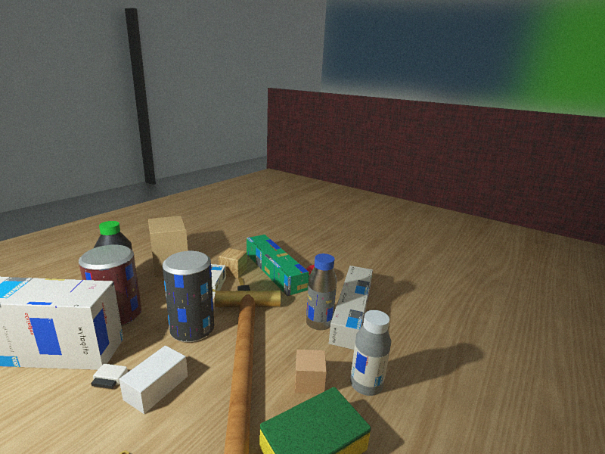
What distance separates the plug near (108, 376) from the hammer near (243, 362)?
Between the plug near (108, 376) and the hammer near (243, 362), the distance is 16.9 cm.
How far does point (414, 170) sit from the box near (166, 239)?
Measured point to point, the box near (166, 239) and point (414, 170) are 81.5 cm apart.
Is point (151, 395) or the box near (166, 239) the nearer one?
When point (151, 395) and the box near (166, 239) are compared by distance to the camera, the closer is point (151, 395).
Which lies at the greater depth: the plug near (108, 376) or point (414, 170)?
In this photo, of the plug near (108, 376) and point (414, 170), the more distant one is point (414, 170).
Which of point (407, 133) and the can near (189, 295) is at the front, depth-wise?
Of the two, point (407, 133) and the can near (189, 295), the one nearest the camera is the can near (189, 295).
Straight-line distance, point (218, 423) to the can near (189, 295)?
The distance from point (218, 423) to the can near (189, 295) is 16.8 cm.
